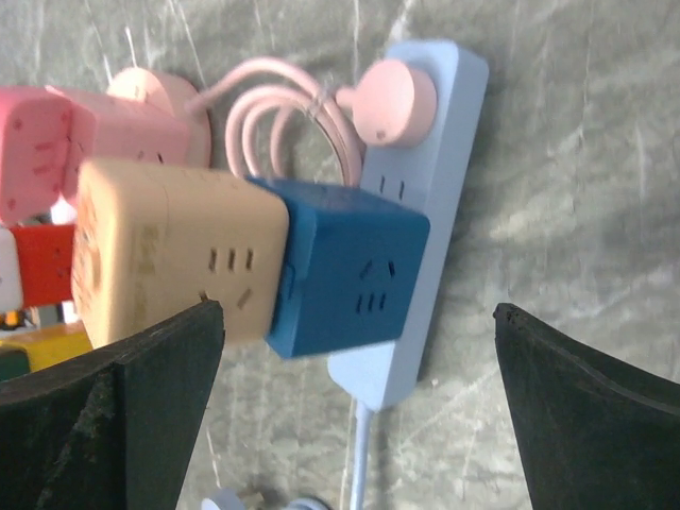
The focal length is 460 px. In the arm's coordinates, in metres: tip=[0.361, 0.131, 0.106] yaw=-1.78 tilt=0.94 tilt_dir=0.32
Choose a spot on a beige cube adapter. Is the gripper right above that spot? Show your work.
Beige cube adapter: pixel (180, 227)
Where the gripper would land: (475, 275)
Offset right in the image ≈ -0.041 m
Offset up in the image ≈ 0.027 m
Image right, in the arm's axes = (cos(yaw), sin(yaw)) = (cos(-1.78), sin(-1.78)) = (-0.208, -0.978)
Image up, in the arm's axes = (-sin(yaw), cos(yaw)) = (0.978, -0.208)
Move = offset right × image right + offset up × image up = -0.041 × (-0.208, -0.978) + 0.027 × (0.978, -0.208) = (0.035, 0.034) m
New position = tip + move = (0.361, 0.131) + (0.035, 0.034) = (0.396, 0.165) m
Distance to move = √(0.035² + 0.034²) = 0.049 m
Lined up (within 0.02 m)? 0.049 ≥ 0.02, so no
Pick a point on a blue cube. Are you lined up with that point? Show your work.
Blue cube: pixel (355, 243)
Where the gripper would land: (475, 275)
Offset right in the image ≈ -0.018 m
Offset up in the image ≈ 0.020 m
Image right, in the arm's axes = (cos(yaw), sin(yaw)) = (cos(-1.78), sin(-1.78)) = (-0.208, -0.978)
Image up, in the arm's axes = (-sin(yaw), cos(yaw)) = (0.978, -0.208)
Move = offset right × image right + offset up × image up = -0.018 × (-0.208, -0.978) + 0.020 × (0.978, -0.208) = (0.023, 0.013) m
New position = tip + move = (0.361, 0.131) + (0.023, 0.013) = (0.384, 0.144) m
Distance to move = √(0.023² + 0.013²) = 0.026 m
Lined up (within 0.02 m)? 0.026 ≥ 0.02, so no
